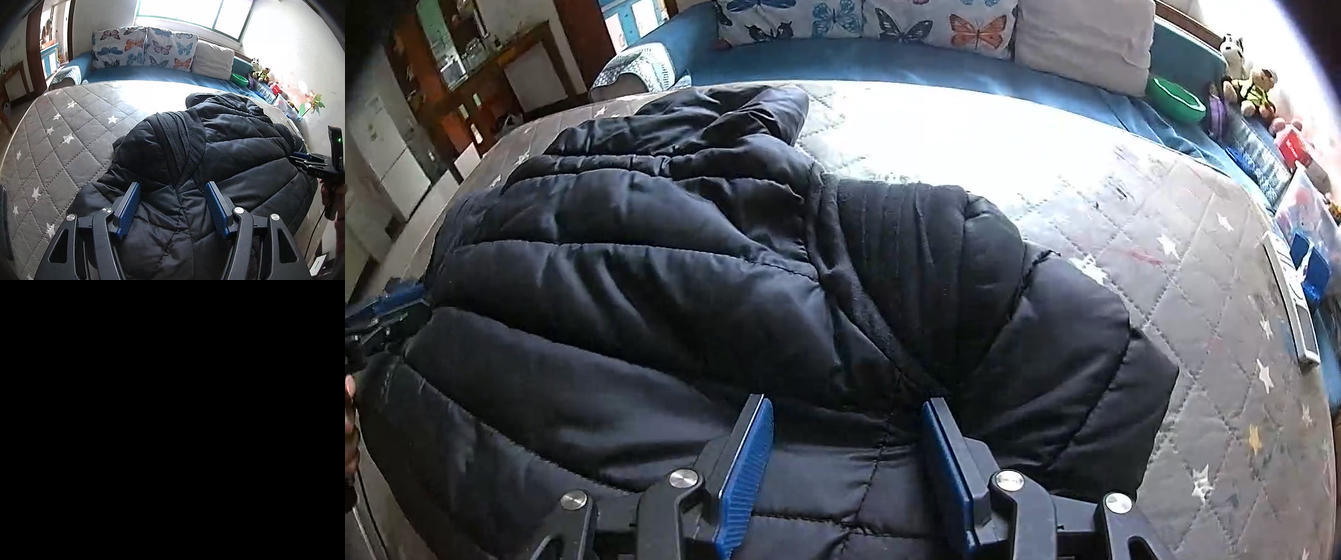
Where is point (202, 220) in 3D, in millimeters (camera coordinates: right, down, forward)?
(26, 64, 108)

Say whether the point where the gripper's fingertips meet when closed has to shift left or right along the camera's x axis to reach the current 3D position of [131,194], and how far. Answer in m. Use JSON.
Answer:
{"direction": "left", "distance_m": 0.035}

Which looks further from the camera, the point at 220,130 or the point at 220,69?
the point at 220,69

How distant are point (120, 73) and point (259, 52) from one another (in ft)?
8.024

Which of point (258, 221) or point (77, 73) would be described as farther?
point (77, 73)

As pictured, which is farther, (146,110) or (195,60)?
(195,60)

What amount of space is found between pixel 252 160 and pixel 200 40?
2.153 m

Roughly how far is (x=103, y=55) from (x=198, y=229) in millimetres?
1957

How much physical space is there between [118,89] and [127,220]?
414mm

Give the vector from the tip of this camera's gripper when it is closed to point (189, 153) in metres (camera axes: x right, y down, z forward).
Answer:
(0.017, -0.031, 0.018)

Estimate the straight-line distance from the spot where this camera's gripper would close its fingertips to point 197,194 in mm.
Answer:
26

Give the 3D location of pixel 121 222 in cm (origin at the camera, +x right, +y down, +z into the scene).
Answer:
(-3.4, 4.6, 7.2)

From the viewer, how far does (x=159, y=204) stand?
0.119 m

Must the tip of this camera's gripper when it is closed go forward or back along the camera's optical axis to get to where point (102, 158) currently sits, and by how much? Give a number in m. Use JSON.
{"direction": "forward", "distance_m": 0.099}

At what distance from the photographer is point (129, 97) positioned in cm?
35.8

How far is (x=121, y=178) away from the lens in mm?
132

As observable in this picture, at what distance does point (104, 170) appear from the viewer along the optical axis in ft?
0.710

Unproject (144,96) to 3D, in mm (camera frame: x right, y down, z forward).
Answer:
(-92, -161, 373)

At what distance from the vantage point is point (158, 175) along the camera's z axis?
0.445ft

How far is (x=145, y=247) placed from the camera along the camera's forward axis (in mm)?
84

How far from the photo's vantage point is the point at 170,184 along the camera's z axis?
0.136 metres

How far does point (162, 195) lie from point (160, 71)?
66.57 inches

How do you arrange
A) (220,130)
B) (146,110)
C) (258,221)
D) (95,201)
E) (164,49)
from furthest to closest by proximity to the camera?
1. (164,49)
2. (146,110)
3. (220,130)
4. (95,201)
5. (258,221)

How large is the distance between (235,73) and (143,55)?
1.503 m

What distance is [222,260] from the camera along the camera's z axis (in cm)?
8.3

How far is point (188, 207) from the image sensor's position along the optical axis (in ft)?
0.389

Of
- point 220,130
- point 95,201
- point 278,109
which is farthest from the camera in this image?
point 278,109
